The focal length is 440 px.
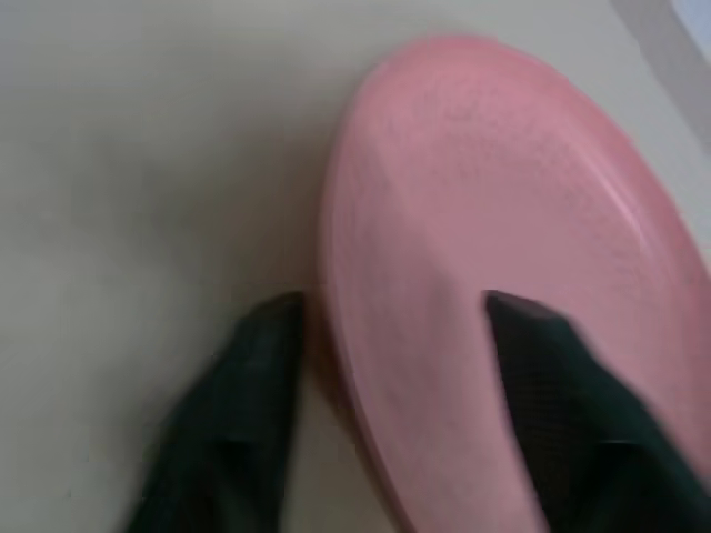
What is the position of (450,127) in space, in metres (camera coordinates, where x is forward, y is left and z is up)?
(0.163, -0.035, 0.052)

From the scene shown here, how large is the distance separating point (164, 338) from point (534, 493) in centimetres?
8.0

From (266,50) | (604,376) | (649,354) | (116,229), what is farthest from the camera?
(649,354)

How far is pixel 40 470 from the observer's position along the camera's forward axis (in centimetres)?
7.8

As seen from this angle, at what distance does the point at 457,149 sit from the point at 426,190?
28 mm

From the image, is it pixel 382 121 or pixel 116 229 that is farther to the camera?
pixel 382 121

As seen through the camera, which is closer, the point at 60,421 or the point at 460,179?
the point at 60,421

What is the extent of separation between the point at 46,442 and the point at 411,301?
0.09 metres

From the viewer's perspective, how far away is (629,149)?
225 millimetres

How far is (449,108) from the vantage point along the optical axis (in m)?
0.17

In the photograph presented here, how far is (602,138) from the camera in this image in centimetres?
21.5

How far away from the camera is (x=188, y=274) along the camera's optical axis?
0.10 m

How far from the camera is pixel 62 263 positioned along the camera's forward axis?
88 mm

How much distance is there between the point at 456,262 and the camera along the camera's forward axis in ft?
0.46

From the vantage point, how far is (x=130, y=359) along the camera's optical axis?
9.0cm

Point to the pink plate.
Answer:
[500, 279]

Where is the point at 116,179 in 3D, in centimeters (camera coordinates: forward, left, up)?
(9.7, 5.3, 2.0)

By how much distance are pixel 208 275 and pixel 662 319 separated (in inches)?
8.08
